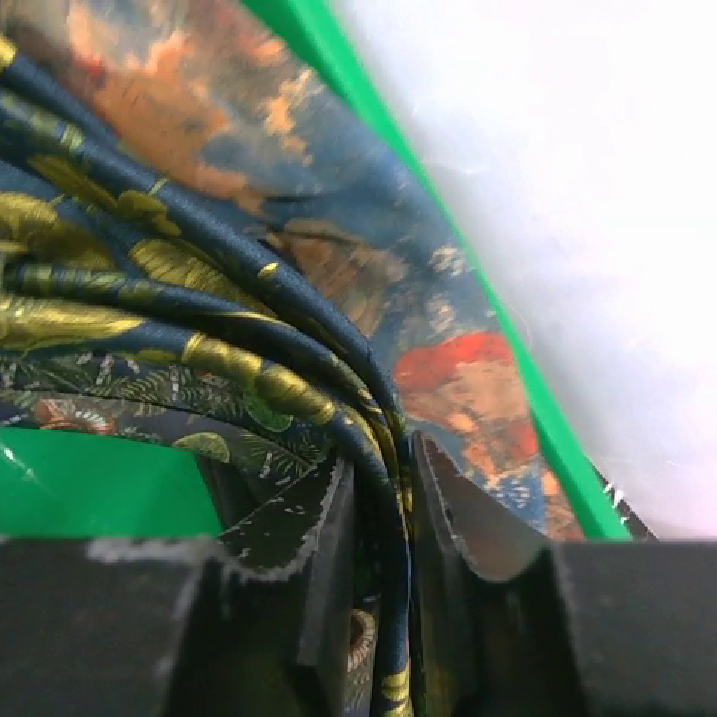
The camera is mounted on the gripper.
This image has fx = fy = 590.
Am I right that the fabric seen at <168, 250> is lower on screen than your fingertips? no
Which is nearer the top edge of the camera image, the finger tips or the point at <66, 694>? the finger tips
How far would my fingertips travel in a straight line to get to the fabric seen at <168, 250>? ~7.1 centimetres
